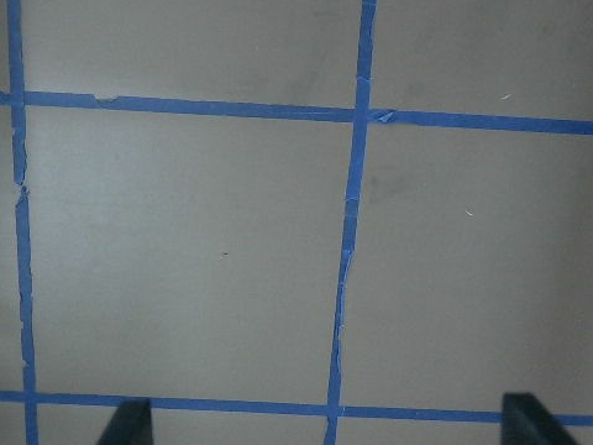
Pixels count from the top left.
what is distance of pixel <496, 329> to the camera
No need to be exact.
46 cm
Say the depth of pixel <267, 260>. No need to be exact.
43 cm
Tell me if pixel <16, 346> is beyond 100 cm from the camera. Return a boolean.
false
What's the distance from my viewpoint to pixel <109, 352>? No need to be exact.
45 cm
